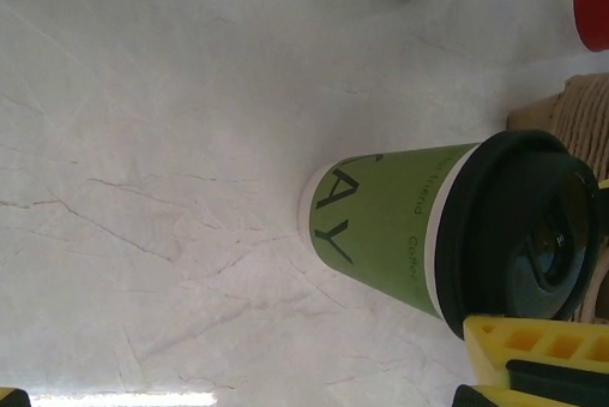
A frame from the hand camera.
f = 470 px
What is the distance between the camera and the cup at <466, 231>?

Roughly 16.8 cm.

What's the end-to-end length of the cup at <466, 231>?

close to 12.2 cm

